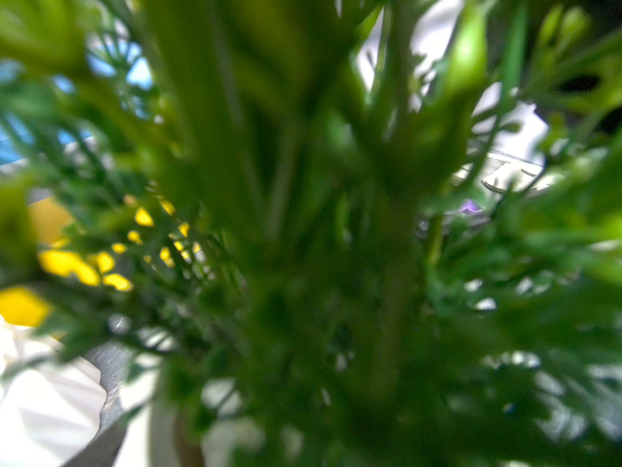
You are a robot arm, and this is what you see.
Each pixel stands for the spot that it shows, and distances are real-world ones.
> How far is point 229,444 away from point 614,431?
0.083 metres
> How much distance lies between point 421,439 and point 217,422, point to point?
0.051 metres
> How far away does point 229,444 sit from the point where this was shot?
0.068 metres
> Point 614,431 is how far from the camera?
0.051 metres
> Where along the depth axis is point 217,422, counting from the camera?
0.067 metres
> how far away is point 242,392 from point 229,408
0.005 metres
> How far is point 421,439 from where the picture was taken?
0.066 metres
